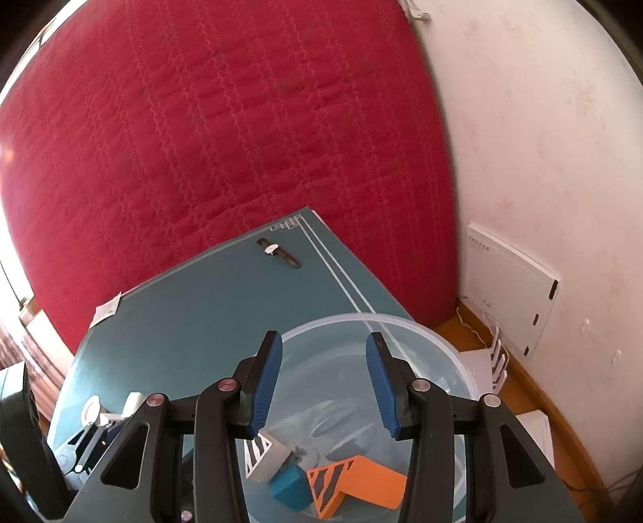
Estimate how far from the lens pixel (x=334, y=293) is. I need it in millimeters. Roughly 340 millimeters
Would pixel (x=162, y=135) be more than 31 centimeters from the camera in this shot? Yes
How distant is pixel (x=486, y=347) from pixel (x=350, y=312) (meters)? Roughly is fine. Roughly 0.89 meters
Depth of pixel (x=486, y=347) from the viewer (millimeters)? Roughly 844 millimeters
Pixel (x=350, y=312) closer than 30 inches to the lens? Yes
